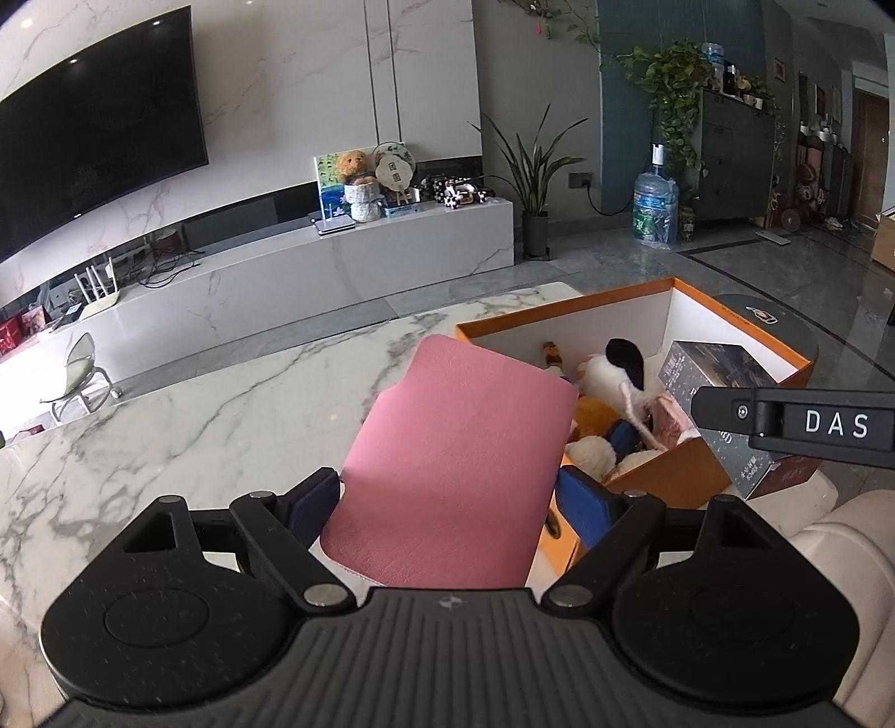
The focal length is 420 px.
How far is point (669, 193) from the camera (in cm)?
185.7
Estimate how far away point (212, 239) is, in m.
1.494
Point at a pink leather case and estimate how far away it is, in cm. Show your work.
Pixel: (448, 474)
Edges: (355, 441), (549, 503)
Size in pixels = √((549 - 355)² + (503 - 441)²) = 204 px
Physical size ≈ 7.1 cm
Distance = focal length × physical size / size in pixels = 420 × 7.1 / 204 = 14.6 cm
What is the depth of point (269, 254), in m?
1.378
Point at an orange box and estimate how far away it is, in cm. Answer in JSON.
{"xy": [654, 314], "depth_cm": 46.3}
